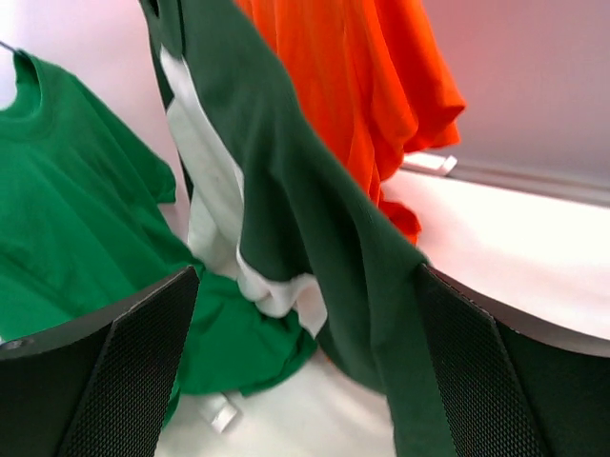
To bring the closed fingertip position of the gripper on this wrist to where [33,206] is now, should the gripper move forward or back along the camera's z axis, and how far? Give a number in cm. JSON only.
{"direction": "forward", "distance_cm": 16.0}

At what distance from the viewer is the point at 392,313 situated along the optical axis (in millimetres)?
147

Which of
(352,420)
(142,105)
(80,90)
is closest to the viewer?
(352,420)

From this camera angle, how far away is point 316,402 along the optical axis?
40.3cm

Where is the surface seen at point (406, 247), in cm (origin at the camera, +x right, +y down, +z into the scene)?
(3.5, 0.6, 13.5)

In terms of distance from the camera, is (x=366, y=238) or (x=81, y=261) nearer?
(x=366, y=238)

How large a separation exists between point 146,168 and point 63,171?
0.241 m

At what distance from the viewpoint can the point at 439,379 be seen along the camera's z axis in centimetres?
12.7

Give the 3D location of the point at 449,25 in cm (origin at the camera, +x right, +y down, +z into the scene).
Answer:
(21.4, -31.3, 55.9)

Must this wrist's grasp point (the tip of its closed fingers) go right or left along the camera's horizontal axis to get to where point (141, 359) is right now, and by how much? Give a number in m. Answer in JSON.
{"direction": "left", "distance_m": 0.045}

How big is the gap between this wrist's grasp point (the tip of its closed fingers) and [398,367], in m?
0.060

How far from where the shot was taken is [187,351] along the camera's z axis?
1.457 ft

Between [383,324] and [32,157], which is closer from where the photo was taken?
[383,324]

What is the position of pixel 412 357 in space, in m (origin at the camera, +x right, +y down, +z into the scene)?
(0.044, 0.054, 0.158)

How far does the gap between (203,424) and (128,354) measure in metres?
0.393

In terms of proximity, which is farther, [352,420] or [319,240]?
[352,420]

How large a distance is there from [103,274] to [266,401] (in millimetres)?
224

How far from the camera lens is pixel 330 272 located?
0.516 feet

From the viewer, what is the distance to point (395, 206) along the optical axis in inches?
21.92

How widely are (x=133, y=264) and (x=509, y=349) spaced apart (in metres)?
0.413

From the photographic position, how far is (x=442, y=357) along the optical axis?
0.122 m

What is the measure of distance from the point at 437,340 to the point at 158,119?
682 mm

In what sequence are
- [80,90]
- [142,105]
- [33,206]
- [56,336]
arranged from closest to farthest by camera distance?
[56,336]
[33,206]
[80,90]
[142,105]

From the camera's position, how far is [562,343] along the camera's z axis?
7.4cm

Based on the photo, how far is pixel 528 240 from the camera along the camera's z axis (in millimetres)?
467

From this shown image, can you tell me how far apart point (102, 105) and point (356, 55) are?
0.361 m

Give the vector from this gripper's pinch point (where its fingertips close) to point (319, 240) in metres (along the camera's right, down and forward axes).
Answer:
(0.006, -0.014, -0.001)
